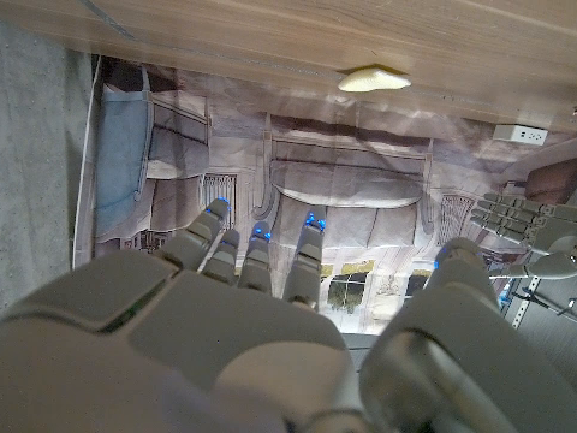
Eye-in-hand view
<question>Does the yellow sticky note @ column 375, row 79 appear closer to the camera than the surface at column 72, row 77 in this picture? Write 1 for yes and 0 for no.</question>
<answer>1</answer>
